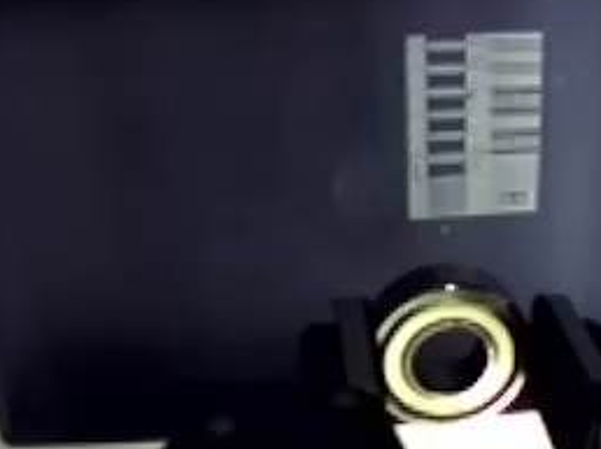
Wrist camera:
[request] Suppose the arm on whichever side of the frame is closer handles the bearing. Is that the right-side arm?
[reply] yes
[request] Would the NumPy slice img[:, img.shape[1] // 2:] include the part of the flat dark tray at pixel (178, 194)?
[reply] no
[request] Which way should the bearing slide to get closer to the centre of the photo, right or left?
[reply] left
